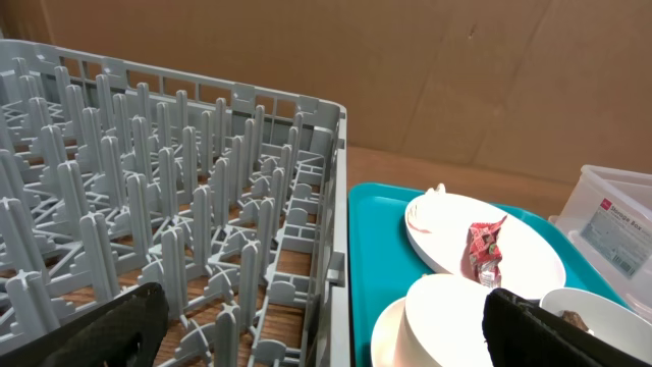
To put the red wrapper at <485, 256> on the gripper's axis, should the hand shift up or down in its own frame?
Down.

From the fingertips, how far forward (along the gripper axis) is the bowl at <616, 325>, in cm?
13.6cm.

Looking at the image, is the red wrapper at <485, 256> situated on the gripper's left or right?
Right.

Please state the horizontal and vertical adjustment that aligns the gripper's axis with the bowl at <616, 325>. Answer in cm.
Right by 25.8cm and down by 16.8cm.

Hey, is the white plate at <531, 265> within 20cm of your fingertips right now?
No.

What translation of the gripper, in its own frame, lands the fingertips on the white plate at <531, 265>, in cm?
Right by 23.8cm, down by 18.1cm and forward by 23.3cm.

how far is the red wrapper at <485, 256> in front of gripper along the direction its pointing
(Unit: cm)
19.8cm.

